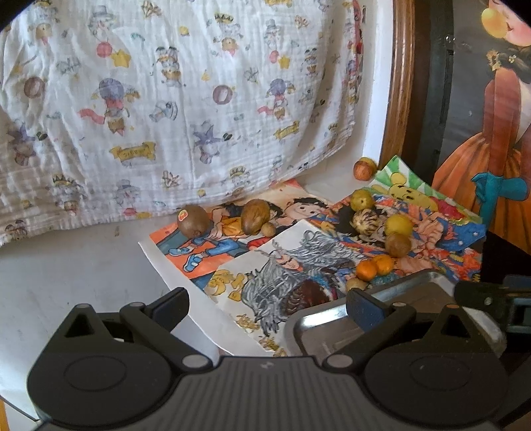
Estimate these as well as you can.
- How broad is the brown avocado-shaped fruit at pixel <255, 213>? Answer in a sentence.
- The breadth of the brown avocado-shaped fruit at pixel <255, 213> is about 5.3 cm.
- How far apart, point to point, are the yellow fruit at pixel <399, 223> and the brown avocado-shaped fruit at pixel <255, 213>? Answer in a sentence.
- The segment joining the yellow fruit at pixel <399, 223> and the brown avocado-shaped fruit at pixel <255, 213> has a length of 27.6 cm.
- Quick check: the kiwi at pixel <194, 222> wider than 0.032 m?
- Yep
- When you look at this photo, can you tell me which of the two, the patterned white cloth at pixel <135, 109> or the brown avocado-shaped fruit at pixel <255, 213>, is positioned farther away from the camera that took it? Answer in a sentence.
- Of the patterned white cloth at pixel <135, 109> and the brown avocado-shaped fruit at pixel <255, 213>, the one sitting further away is the brown avocado-shaped fruit.
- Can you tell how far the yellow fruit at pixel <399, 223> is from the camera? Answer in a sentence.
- In this image, the depth of the yellow fruit at pixel <399, 223> is roughly 43.0 cm.
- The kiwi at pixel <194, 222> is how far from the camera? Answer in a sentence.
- In camera coordinates, the kiwi at pixel <194, 222> has a depth of 40.0 cm.
